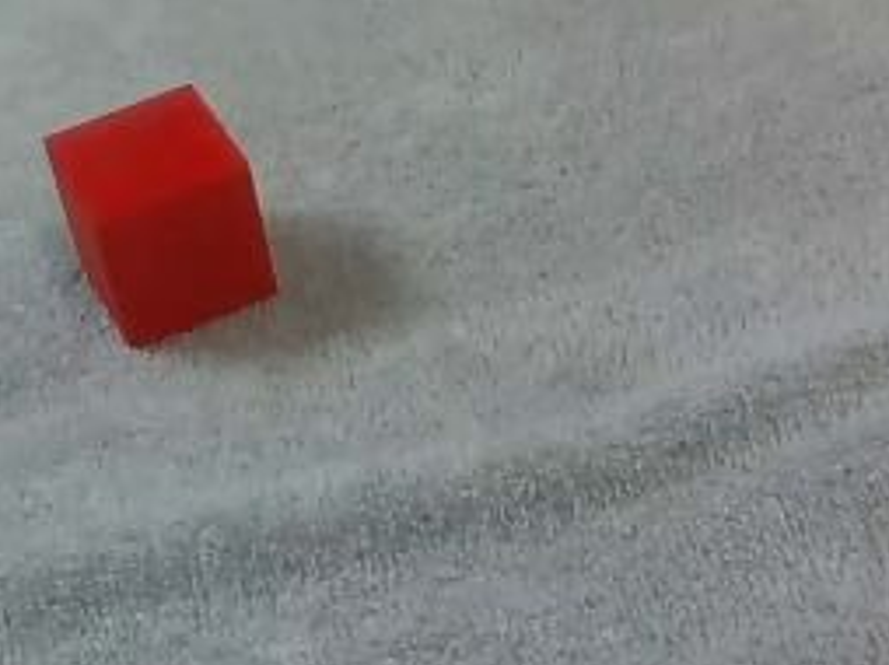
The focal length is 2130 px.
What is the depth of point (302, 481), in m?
0.46
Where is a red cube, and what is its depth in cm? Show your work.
Pixel: (155, 180)
Edge pixels: (125, 110), (204, 320)
Apparent span = sqrt((204 - 125)**2 + (320 - 110)**2) = 224 px
Physical span ~ 5.1 cm
Depth = focal length * physical span / apparent span = 2130 * 5.1 / 224 = 48.5 cm
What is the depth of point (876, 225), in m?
0.49
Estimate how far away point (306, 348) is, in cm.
48.6
